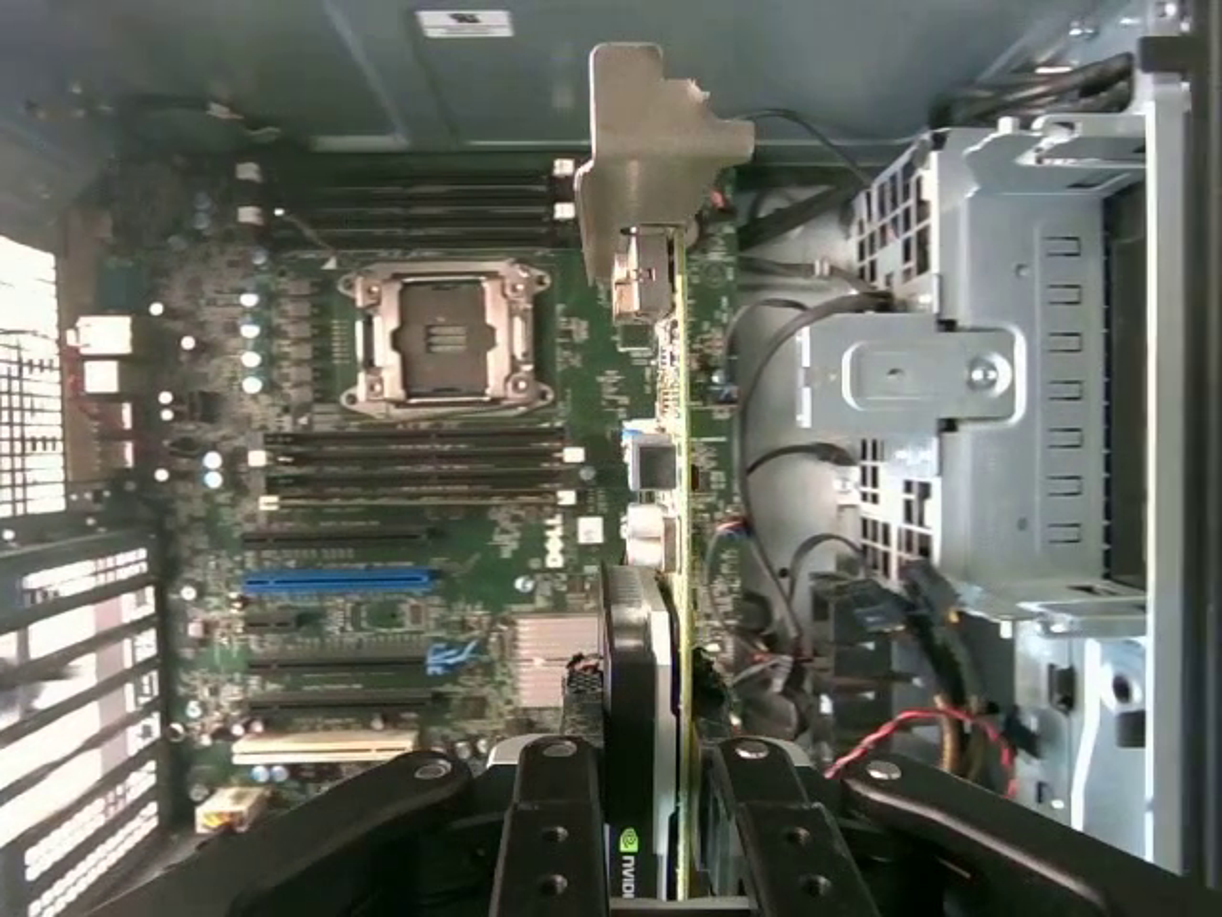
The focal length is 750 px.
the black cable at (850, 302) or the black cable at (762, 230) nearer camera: The black cable at (850, 302).
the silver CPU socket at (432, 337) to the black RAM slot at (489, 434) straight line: 0.055 meters.
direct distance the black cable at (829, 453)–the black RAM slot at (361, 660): 0.255 meters.
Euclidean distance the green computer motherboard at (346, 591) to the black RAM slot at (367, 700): 0.055 meters.
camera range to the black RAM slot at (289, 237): 0.360 meters.
